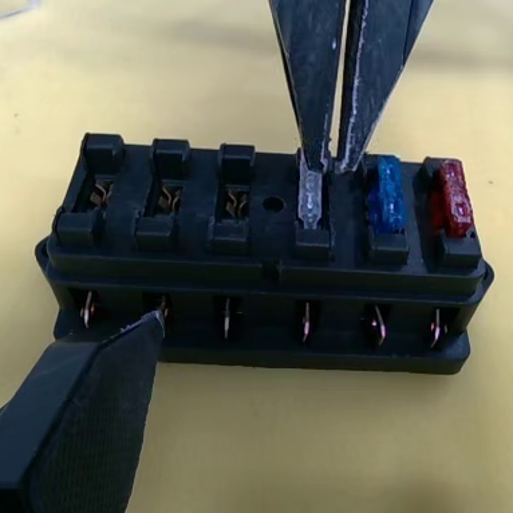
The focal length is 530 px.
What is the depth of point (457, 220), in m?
0.11
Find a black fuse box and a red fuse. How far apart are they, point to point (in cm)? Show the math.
Black fuse box: at (178, 227), depth ≈ 11.3 cm
Red fuse: at (452, 214), depth ≈ 11.2 cm
Difference across the image ≈ 5.8 cm
Depth difference = 11.3 - 11.2 = 0.1 cm
Distance = sqrt(difference across the image^2 + depth difference^2) = sqrt(5.8^2 + 0.1^2) = 5.8 cm
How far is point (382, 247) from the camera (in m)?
0.11
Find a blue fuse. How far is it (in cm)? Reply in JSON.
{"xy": [387, 208], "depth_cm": 11.2}
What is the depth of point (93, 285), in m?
0.11
